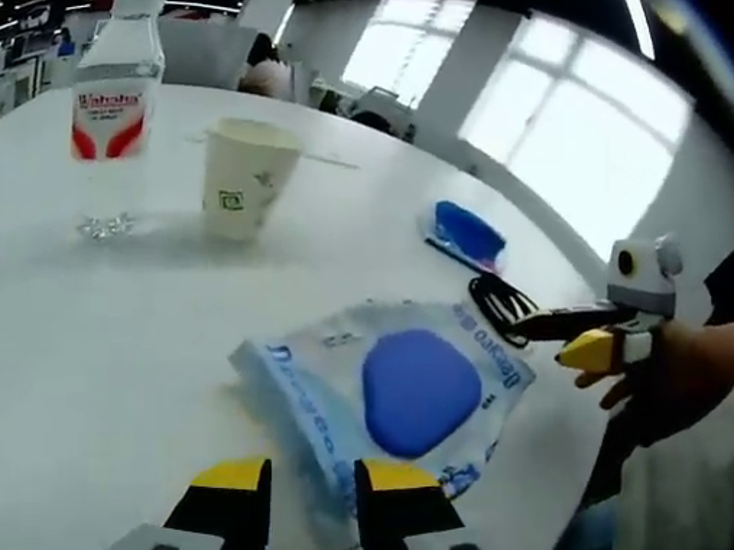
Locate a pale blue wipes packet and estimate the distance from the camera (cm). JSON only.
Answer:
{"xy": [392, 396], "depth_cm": 16.1}

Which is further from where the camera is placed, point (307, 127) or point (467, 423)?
point (307, 127)

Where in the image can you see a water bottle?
(106, 224)

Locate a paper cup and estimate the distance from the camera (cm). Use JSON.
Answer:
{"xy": [240, 181], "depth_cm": 18.2}

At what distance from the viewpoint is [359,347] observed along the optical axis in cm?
18.1

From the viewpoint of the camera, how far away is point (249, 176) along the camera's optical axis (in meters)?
0.181

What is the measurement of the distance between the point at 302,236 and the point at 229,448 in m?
0.178

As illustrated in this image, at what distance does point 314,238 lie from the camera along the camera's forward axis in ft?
0.832

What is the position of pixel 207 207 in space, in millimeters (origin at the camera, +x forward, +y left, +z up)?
(198, 113, 52)

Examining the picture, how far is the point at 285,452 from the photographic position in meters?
0.119

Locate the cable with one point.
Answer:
[497,305]

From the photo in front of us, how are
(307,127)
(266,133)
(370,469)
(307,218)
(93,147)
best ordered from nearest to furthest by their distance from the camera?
(370,469) < (93,147) < (266,133) < (307,218) < (307,127)

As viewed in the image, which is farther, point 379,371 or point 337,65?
point 337,65

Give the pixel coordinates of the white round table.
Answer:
[10, 383]

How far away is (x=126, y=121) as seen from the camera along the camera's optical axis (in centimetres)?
12.1

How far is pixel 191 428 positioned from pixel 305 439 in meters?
0.054

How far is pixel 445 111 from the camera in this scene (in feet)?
9.060

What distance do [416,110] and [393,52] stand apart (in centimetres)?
94.1

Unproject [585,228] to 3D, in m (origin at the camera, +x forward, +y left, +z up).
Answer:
(1.849, -1.640, 0.391)

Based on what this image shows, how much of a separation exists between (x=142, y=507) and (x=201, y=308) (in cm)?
11.3

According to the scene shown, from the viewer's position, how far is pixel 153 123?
32.8cm

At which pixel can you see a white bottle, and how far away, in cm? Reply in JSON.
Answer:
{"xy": [117, 87], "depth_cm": 10.2}

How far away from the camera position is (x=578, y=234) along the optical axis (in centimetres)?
188.6
